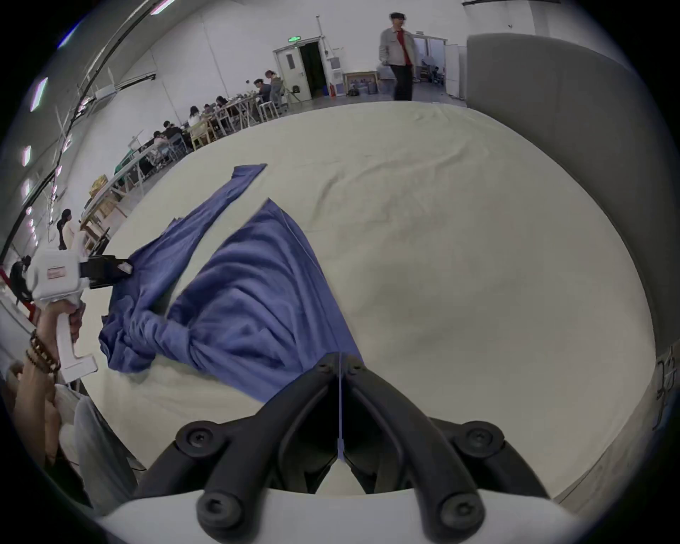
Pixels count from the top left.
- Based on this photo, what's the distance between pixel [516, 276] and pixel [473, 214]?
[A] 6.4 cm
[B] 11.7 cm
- B
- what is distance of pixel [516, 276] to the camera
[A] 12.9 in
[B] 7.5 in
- B
